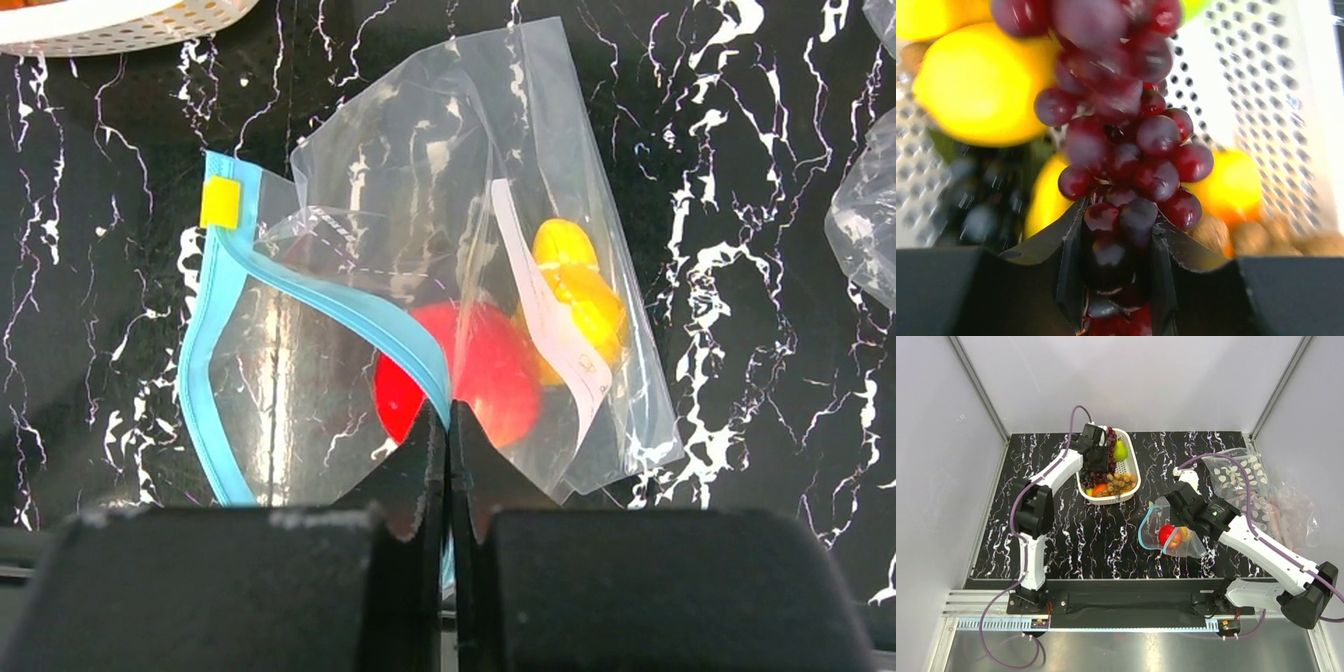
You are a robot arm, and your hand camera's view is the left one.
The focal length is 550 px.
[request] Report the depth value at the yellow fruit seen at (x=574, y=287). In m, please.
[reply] about 0.282 meters
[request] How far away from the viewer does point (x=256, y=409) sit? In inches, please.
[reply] about 13.4 inches
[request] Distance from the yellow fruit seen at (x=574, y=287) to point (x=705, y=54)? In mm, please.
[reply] about 160 millimeters
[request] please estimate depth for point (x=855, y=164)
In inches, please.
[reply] about 12.3 inches
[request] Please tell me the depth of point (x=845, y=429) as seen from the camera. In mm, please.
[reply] about 329 millimeters
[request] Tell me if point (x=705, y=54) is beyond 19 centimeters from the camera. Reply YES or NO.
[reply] YES
